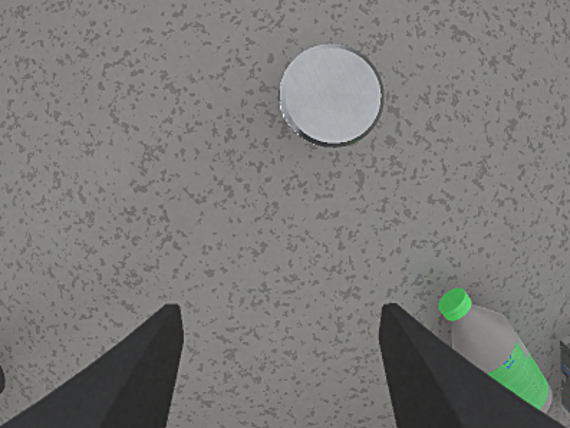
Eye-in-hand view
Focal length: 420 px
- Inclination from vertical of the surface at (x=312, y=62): 89 deg
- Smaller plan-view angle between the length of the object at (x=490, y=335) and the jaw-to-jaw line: 47 deg
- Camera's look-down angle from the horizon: 77 deg
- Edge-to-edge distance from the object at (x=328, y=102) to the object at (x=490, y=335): 17.1 centimetres
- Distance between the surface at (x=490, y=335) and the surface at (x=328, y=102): 25.8 centimetres
